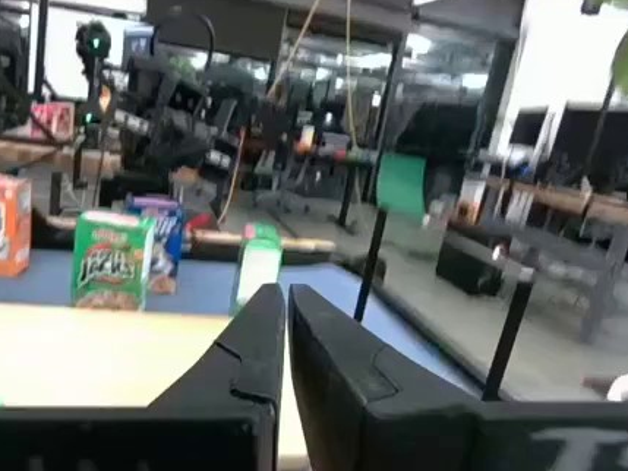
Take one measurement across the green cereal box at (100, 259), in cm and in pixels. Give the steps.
Real size ≈ 7.9 cm
Edge pixels: (73, 258), (149, 263)
Size in the image = √((149 - 73)² + (263 - 258)²) = 76 px
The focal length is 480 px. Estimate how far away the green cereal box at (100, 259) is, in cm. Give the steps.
Distance = focal length × real size / size in the image = 480 × 7.9 / 76 = 49.9 cm
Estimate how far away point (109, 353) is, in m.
0.383
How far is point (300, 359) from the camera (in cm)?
8.9
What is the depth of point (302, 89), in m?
4.798
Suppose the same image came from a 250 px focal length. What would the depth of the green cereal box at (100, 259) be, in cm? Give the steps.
Distance = focal length × real size / size in the image = 250 × 7.9 / 76 = 26.0 cm
